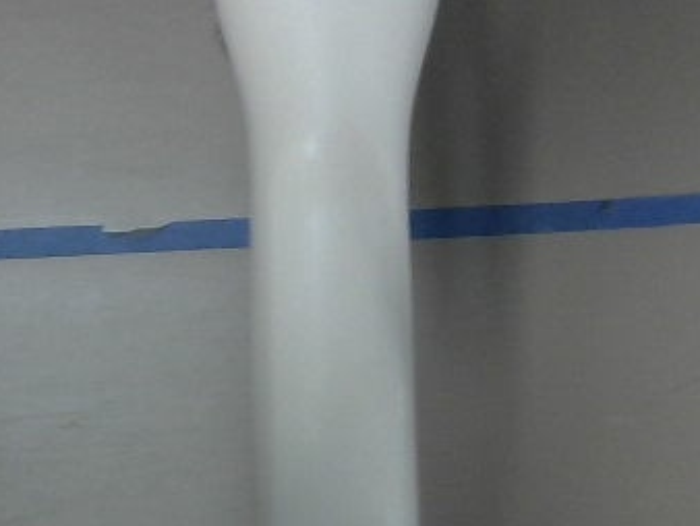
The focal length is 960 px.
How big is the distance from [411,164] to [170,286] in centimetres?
8.8

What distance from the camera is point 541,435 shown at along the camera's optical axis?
34.1 cm

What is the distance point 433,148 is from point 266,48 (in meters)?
0.184

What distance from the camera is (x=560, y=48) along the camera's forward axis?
313 millimetres

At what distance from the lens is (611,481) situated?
0.348m

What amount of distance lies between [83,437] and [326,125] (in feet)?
0.735

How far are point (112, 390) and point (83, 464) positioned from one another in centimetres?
3.0

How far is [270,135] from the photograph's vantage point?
0.443ft

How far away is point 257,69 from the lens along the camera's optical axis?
0.447 ft

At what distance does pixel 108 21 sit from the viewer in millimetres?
293

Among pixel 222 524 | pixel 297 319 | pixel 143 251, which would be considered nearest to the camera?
pixel 297 319

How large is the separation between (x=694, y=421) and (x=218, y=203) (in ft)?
0.597

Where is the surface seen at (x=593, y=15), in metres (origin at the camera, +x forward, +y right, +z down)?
(0.312, 0.075, -0.077)

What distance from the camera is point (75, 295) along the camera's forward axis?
0.311 meters

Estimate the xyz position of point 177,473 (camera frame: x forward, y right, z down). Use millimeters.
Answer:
(329, -60, 73)

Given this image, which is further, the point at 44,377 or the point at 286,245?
the point at 44,377

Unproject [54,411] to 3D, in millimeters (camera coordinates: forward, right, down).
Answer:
(319, -101, 51)

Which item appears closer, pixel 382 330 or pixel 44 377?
pixel 382 330

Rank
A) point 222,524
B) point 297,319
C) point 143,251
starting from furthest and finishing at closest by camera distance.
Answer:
1. point 222,524
2. point 143,251
3. point 297,319

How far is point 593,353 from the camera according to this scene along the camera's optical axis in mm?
336

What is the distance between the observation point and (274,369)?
13.1cm

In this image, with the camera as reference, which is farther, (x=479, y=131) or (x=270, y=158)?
(x=479, y=131)

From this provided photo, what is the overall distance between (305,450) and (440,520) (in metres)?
0.229
